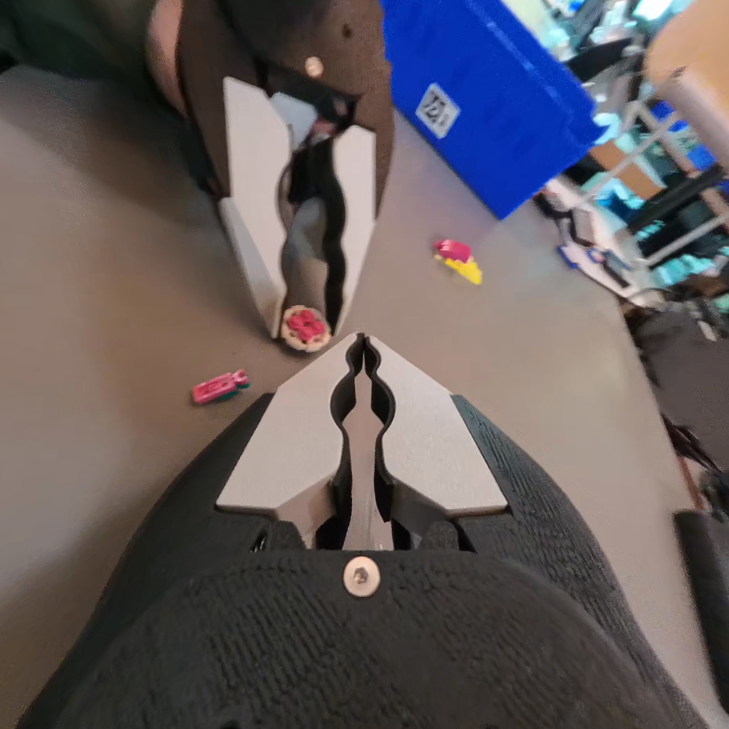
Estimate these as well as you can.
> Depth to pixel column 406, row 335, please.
20.9 centimetres
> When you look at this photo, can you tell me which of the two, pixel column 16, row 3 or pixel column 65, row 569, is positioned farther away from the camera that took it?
Pixel column 16, row 3
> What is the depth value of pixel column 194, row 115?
11.0 centimetres
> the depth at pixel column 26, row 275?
12.2 centimetres
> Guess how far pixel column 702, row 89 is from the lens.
35.3 centimetres
